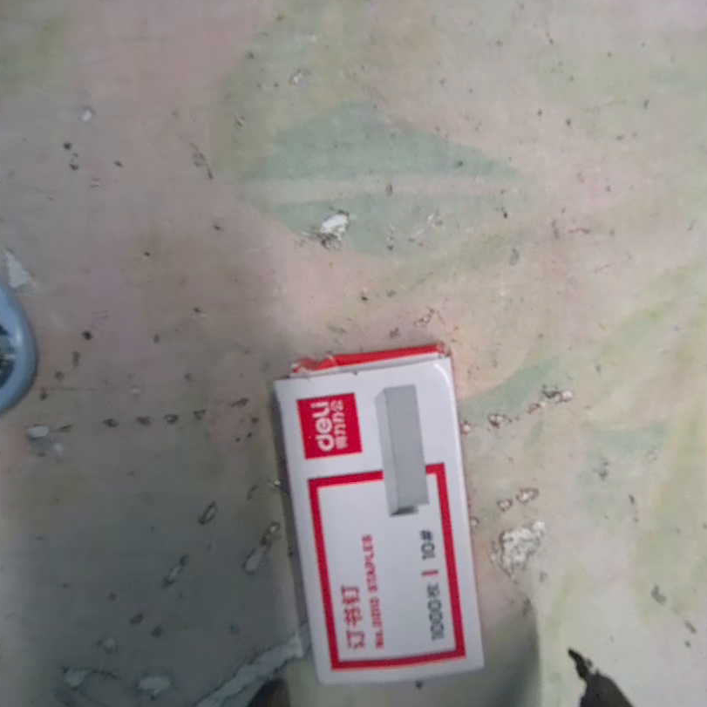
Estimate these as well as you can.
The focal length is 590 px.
* **the box @ (370, 420) aperture needed (cm):** 3.1
* **camera-to-box @ (370, 420) distance (cm):** 10.3
